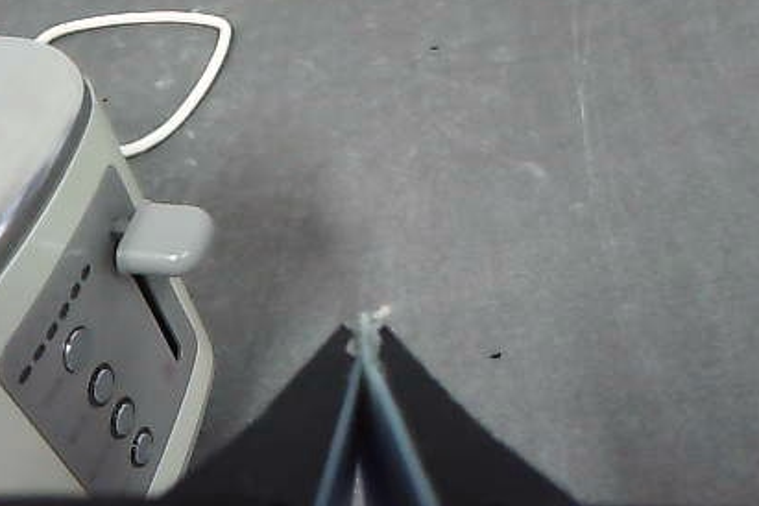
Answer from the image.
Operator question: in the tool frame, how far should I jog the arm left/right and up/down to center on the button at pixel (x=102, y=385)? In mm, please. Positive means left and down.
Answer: 90, 90
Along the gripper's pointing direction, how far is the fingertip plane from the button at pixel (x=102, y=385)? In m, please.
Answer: 0.117
